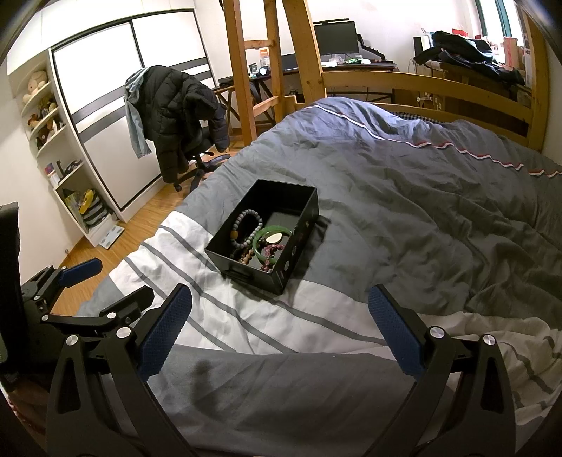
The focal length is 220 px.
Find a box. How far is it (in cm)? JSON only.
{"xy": [289, 205], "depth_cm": 41.4}
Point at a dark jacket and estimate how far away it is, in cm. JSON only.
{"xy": [172, 102], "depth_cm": 106.2}
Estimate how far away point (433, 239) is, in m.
0.291
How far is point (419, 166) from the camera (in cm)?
41.9
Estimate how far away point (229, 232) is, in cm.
35.7
